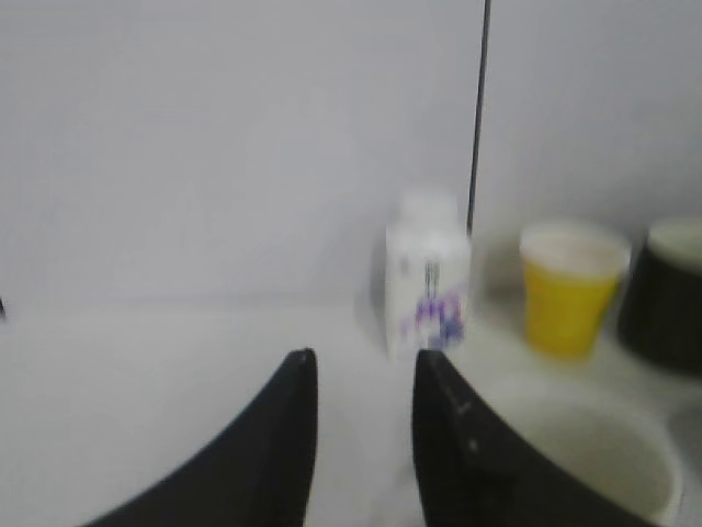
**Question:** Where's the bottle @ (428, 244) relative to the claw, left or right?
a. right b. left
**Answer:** a

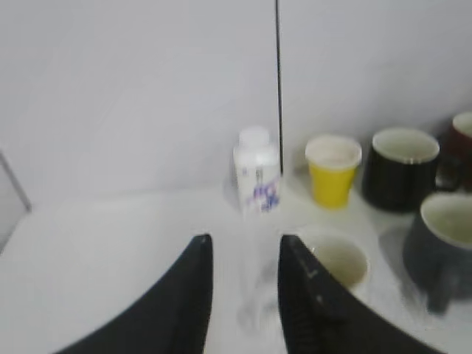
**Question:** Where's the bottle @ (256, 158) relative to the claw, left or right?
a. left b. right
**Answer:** b

